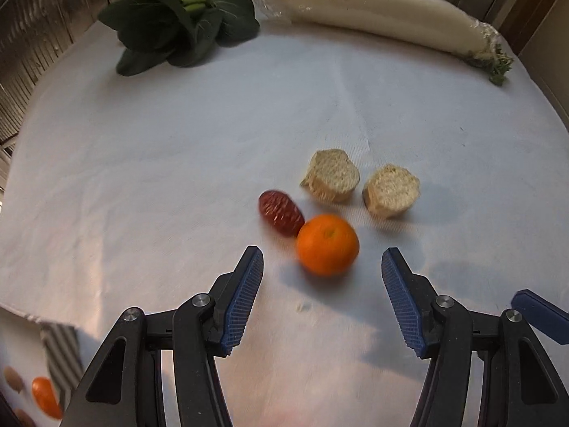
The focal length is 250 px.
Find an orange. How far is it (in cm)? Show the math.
Location: (328, 242)
Edge pixels: (301, 229), (353, 261)
Size in pixels = √((353 − 301)² + (261 − 229)²) = 61 px
Real size ≈ 3.1 cm
Depth = focal length × real size ÷ size in pixels = 250 × 3.1 ÷ 61 = 12.7 cm
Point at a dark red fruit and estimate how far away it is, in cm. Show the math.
Location: (278, 209)
Edge pixels: (270, 223), (292, 201)
Size in pixels = √((292 − 270)² + (223 − 201)²) = 31 px
Real size ≈ 1.7 cm
Depth = focal length × real size ÷ size in pixels = 250 × 1.7 ÷ 31 = 13.7 cm
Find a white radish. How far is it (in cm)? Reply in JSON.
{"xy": [375, 7], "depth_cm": 20.6}
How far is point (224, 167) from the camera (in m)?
0.152
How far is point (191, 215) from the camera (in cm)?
13.6
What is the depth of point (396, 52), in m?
0.238
